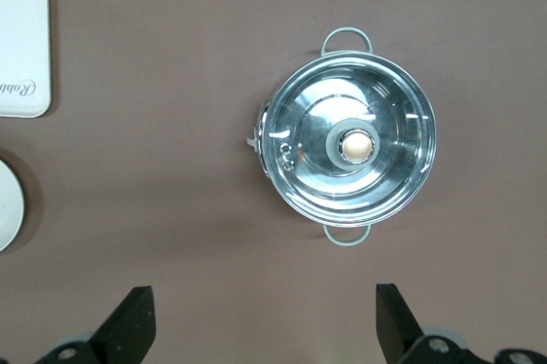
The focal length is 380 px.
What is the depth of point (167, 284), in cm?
67.2
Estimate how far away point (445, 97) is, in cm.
64.5
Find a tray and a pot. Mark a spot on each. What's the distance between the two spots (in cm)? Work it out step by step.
Tray: at (11, 47), depth ≈ 61.1 cm
Pot: at (348, 149), depth ≈ 47.2 cm
Difference across the image ≈ 55.7 cm
Depth difference = 61.1 - 47.2 = 13.9 cm
Distance = sqrt(difference across the image^2 + depth difference^2) = sqrt(55.7^2 + 13.9^2) = 57.4 cm
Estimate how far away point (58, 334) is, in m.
0.677
